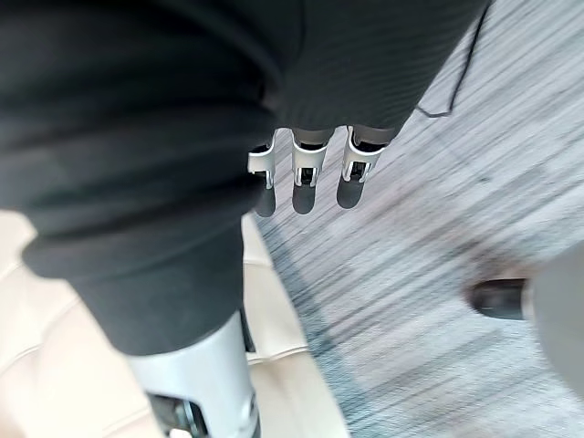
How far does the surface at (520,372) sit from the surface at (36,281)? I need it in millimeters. 829 mm
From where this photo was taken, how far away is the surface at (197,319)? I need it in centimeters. 6.0 cm
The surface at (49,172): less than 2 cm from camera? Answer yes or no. no
